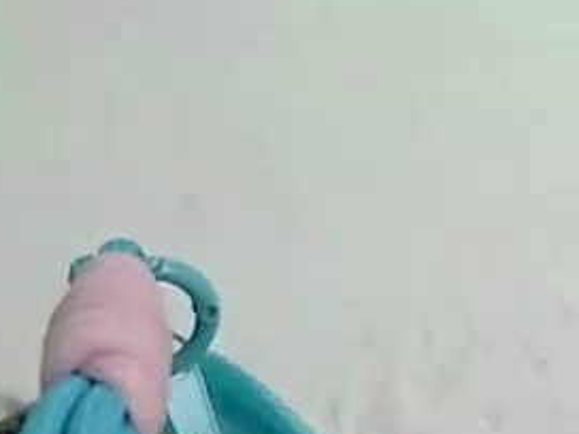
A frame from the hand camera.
**Question:** Does the spot at (528, 224) lie farther from the camera than the spot at (531, 35)? Answer yes or no.
**Answer:** No.

**Question:** How much distance separates the camera from the spot at (556, 167), in inches? Leave out the unit.
**Answer:** 18.1

**Question:** i need the depth for the spot at (52, 286)
(Unit: inches) Leave out the unit.
**Answer:** 16.0

**Question:** what's the real distance the spot at (52, 286) to the spot at (531, 35)
(Unit: inches) Leave out the unit.
**Answer:** 10.5

**Question:** What distance separates the spot at (75, 139) from the camera, in inches? Leave out the unit.
**Answer:** 17.9

**Question:** For this image, determine the depth of the spot at (64, 190). (Unit: inches) Leave out the unit.
**Answer:** 17.2

**Question:** Is the spot at (156, 322) out past 10 inches from the camera? Answer yes or no.
**Answer:** No.

